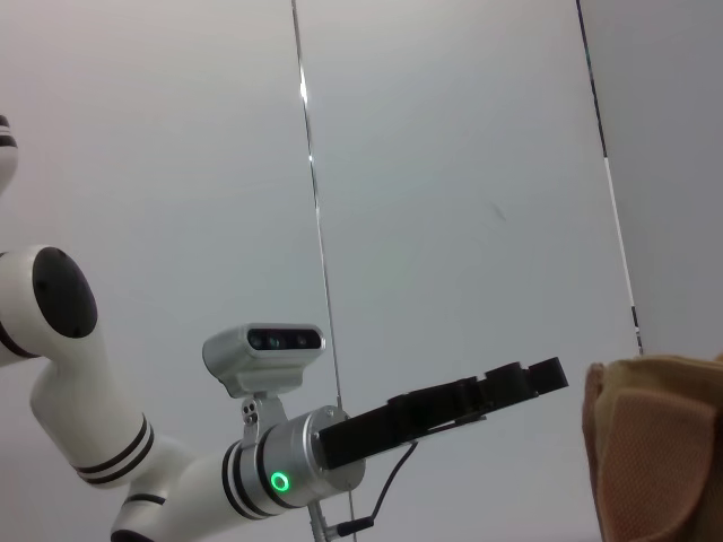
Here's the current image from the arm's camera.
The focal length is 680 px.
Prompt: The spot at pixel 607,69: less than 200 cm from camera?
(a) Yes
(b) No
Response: a

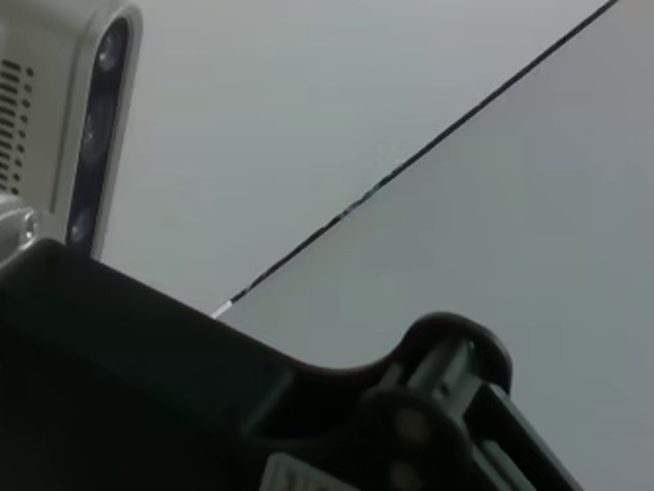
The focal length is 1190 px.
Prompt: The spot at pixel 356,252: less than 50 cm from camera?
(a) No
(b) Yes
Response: a

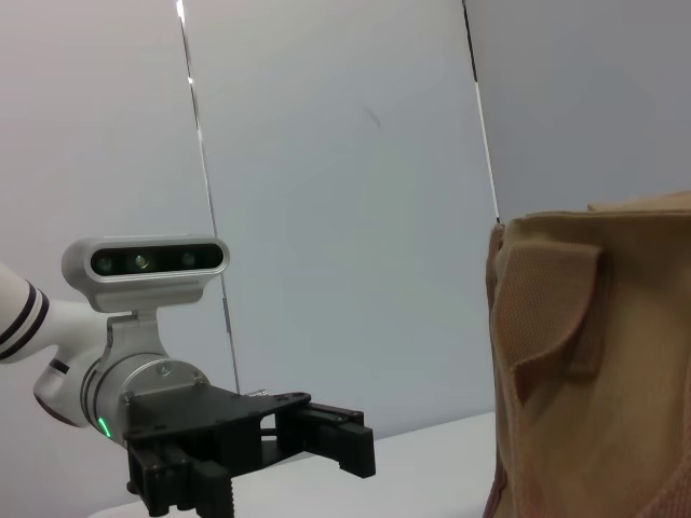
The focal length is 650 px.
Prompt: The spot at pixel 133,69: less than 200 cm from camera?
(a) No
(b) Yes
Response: b

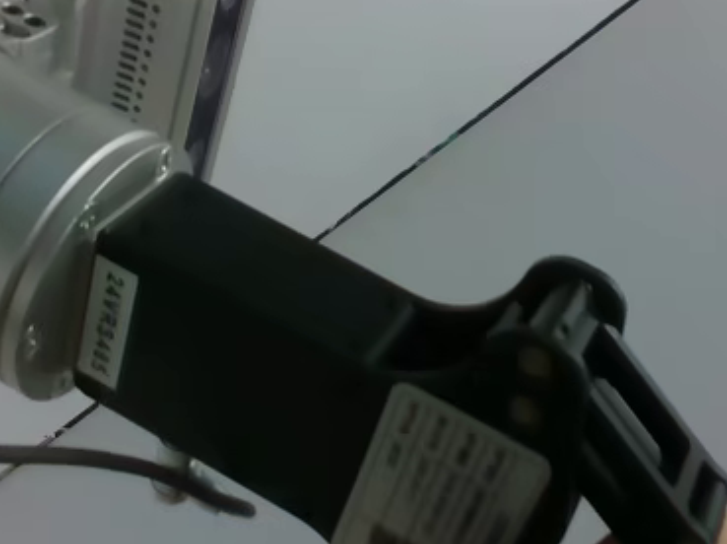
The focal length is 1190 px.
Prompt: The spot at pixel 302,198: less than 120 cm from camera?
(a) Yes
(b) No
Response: a

